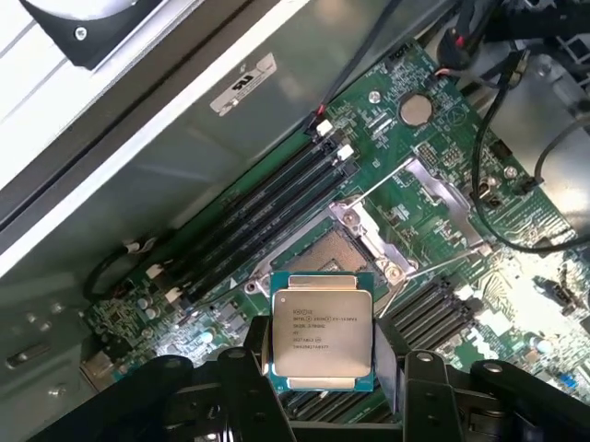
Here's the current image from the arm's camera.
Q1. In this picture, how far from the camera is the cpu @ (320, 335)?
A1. 139 millimeters

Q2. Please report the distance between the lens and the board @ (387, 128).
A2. 244 millimeters

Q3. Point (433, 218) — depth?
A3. 244 millimeters

